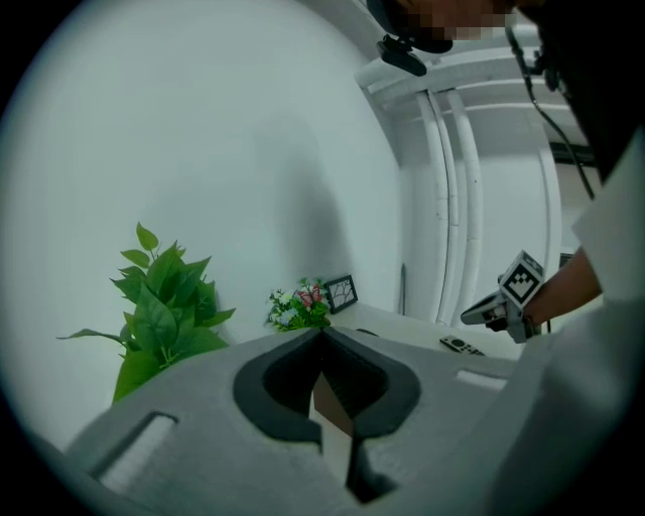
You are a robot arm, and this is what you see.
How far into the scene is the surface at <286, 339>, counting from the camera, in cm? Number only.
8.6
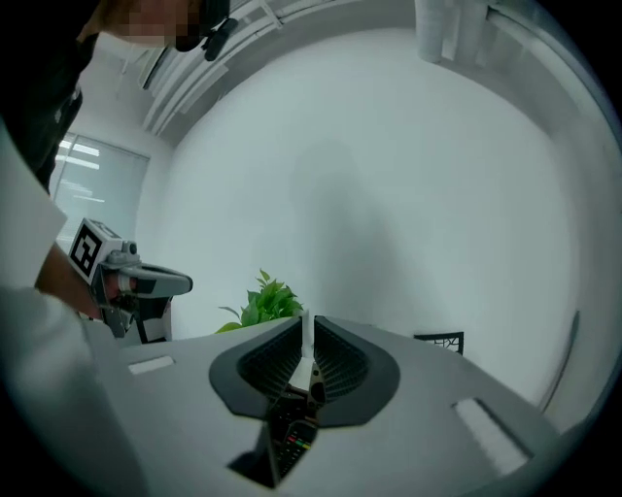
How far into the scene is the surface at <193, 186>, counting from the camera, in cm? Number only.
87.3
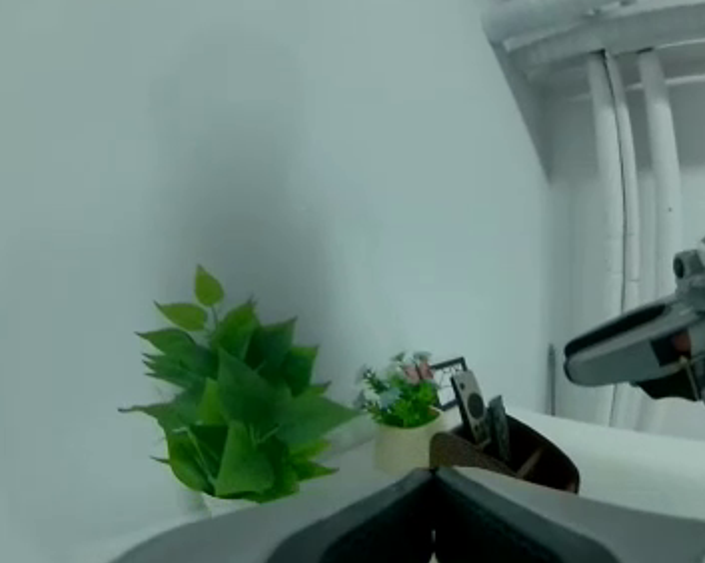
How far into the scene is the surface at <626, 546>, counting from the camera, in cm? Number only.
2.9
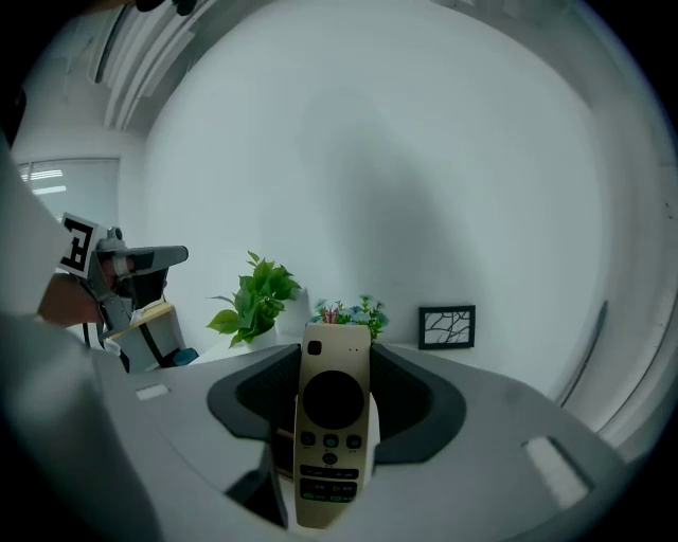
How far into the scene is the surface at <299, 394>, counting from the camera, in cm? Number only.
8.3
